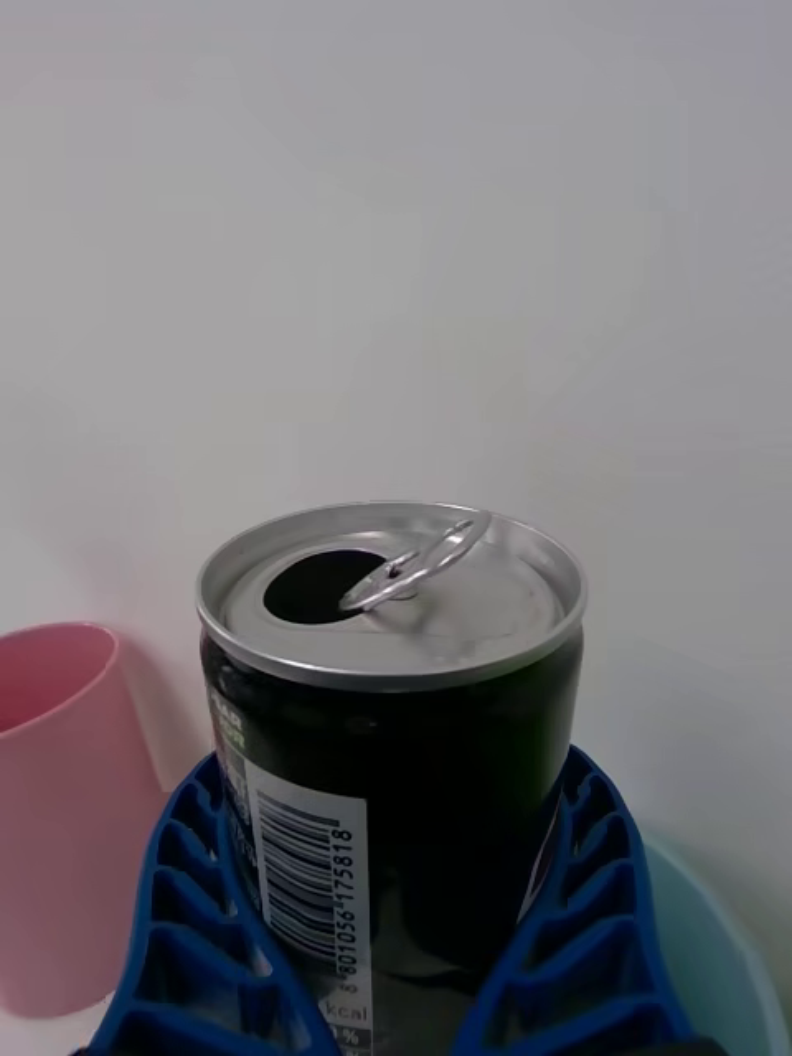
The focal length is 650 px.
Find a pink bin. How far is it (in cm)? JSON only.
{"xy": [58, 809], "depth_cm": 40.3}
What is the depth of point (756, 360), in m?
0.169
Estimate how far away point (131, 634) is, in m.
0.469
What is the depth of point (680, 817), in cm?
23.4
